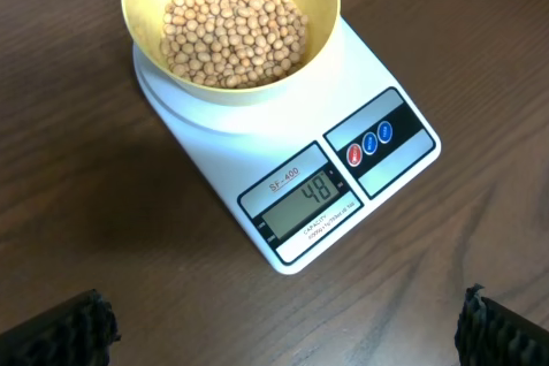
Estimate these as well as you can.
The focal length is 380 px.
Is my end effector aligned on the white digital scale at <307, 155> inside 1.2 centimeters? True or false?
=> false
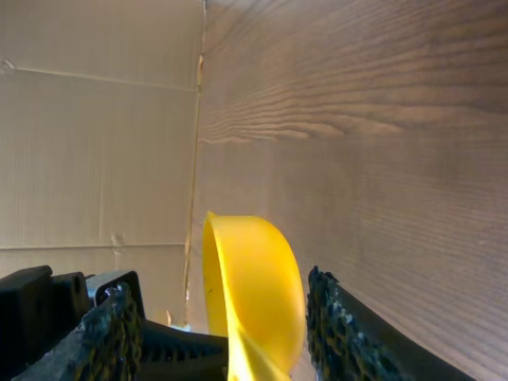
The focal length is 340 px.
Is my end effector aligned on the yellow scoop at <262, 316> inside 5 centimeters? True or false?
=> true
